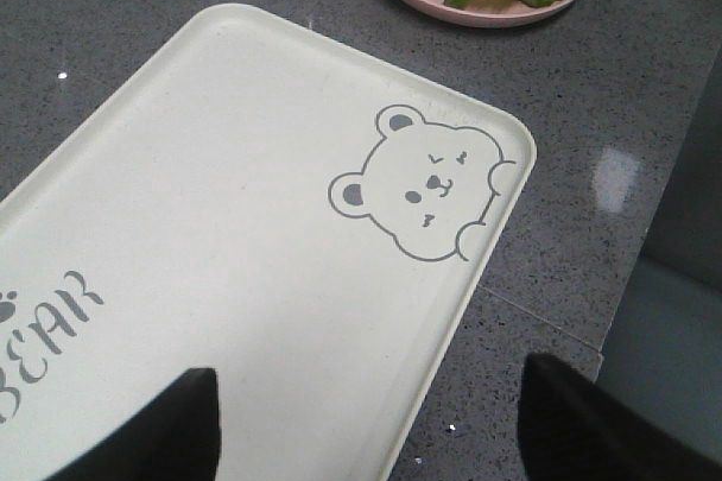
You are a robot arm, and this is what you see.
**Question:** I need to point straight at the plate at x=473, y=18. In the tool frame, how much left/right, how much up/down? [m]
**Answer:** 0.086 metres to the right, then 0.071 metres up

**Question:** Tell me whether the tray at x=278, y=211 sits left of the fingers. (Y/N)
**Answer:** Y

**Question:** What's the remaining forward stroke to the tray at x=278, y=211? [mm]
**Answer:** approximately 248 millimetres

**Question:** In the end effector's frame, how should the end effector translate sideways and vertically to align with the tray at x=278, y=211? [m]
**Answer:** 0.050 metres to the left, then 0.040 metres down

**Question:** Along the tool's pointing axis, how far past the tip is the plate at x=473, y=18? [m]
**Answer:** approximately 0.368 metres

